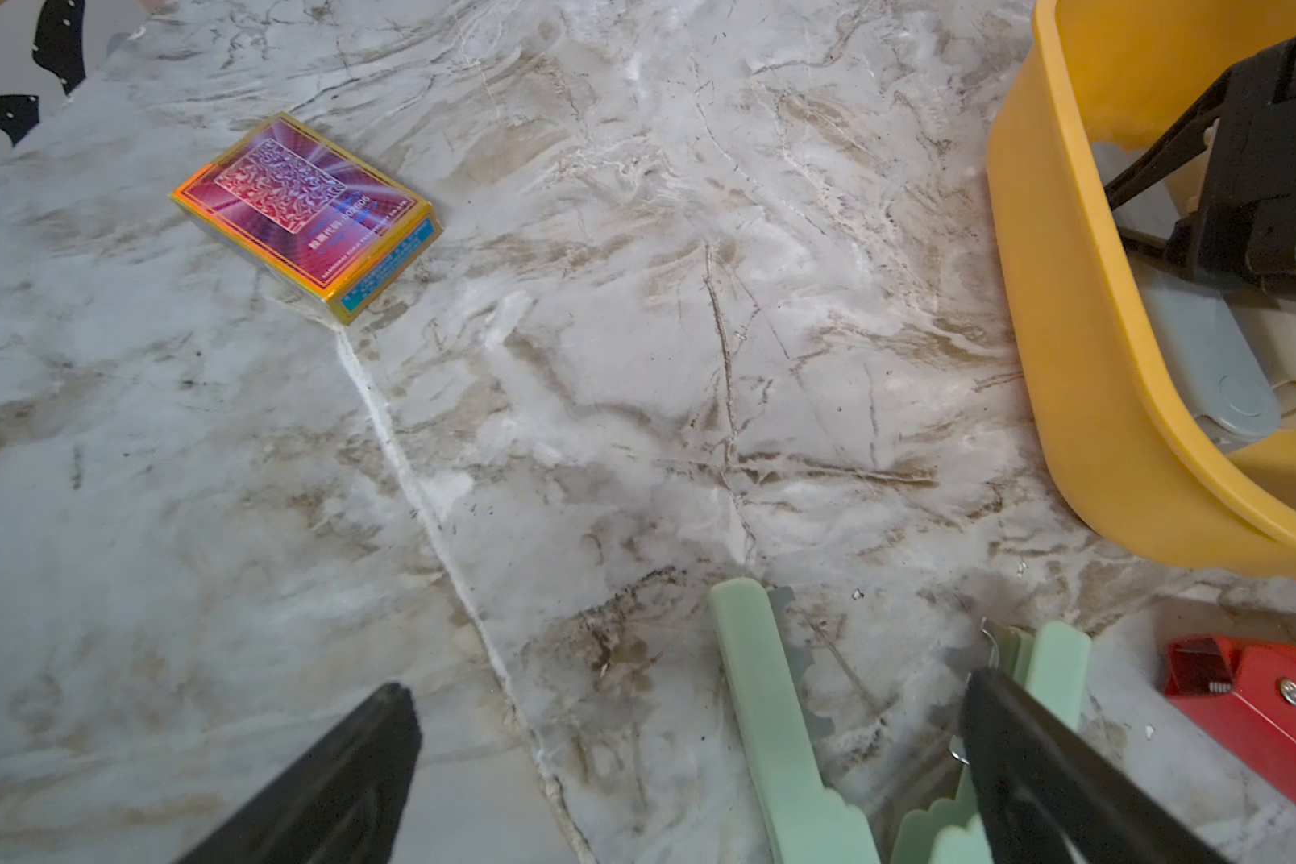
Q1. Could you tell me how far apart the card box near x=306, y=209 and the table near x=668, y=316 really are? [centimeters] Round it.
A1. 16 cm.

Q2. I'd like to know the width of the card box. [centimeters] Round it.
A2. 6 cm.

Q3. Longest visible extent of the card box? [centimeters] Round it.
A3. 9 cm.

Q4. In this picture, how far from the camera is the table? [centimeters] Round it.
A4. 24 cm.

